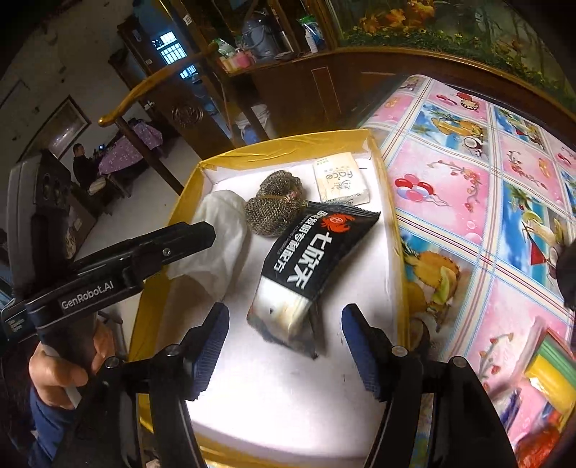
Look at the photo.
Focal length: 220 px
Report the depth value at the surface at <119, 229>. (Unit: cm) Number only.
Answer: 228.6
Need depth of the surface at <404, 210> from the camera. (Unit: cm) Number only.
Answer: 20.0
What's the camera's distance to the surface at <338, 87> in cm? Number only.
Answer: 107.7
